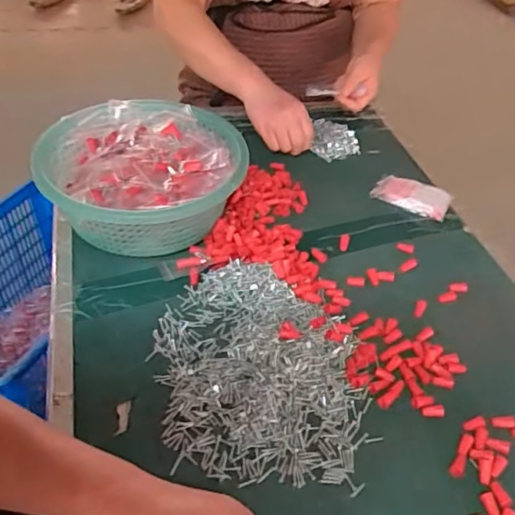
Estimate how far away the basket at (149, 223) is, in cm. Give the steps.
Endpoints: (30, 166), (248, 166)
Actual size: about 30.4 cm
Apparent size = 248 - 30 = 218 px
Focal length: about 550 px
Distance from the camera = focal length * actual size / apparent size = 550 * 30.4 / 218 = 76.7 cm
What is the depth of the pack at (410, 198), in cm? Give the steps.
Endpoints: (376, 184), (449, 208)
Actual size: about 12.1 cm
Apparent size = sqrt((449 - 376)^2 + (208 - 184)^2) = 77 px
Distance from the camera = focal length * actual size / apparent size = 550 * 12.1 / 77 = 86.4 cm
